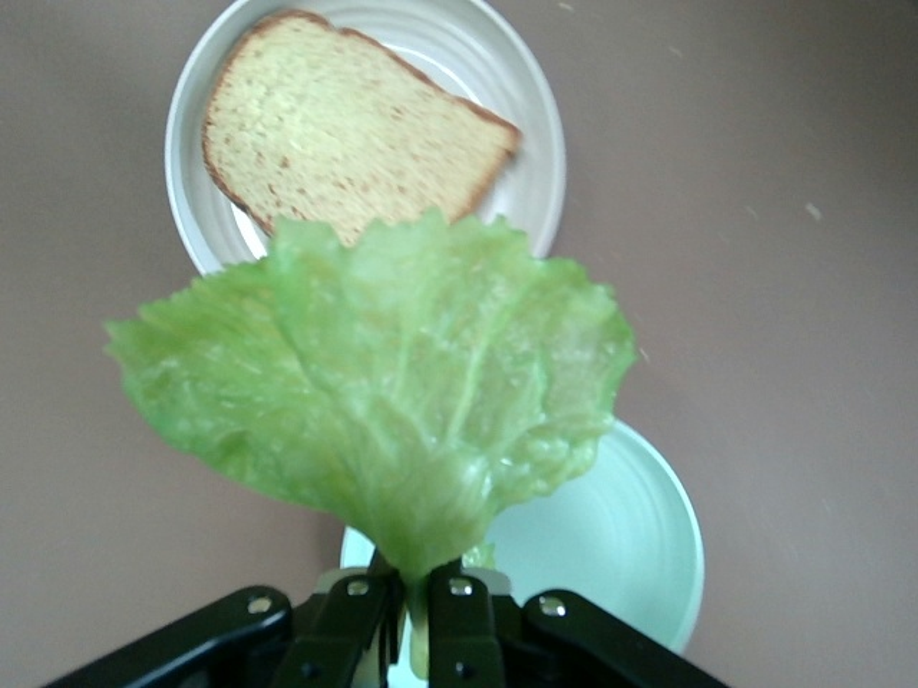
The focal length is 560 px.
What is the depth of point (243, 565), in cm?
32.7
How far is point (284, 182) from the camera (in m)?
0.277
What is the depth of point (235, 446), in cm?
11.9
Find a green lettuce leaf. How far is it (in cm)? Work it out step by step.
Location: (406, 383)
Endpoints: (225, 269), (580, 472)
Size in the image = √((580 - 225)² + (472 - 269)²) = 409 px
True size ≈ 9.3 cm
Distance from the camera = focal length · true size / size in the image = 560 · 9.3 / 409 = 12.7 cm
